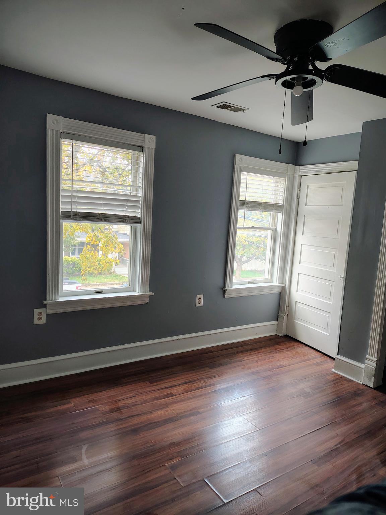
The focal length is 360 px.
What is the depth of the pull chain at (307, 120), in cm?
207.8
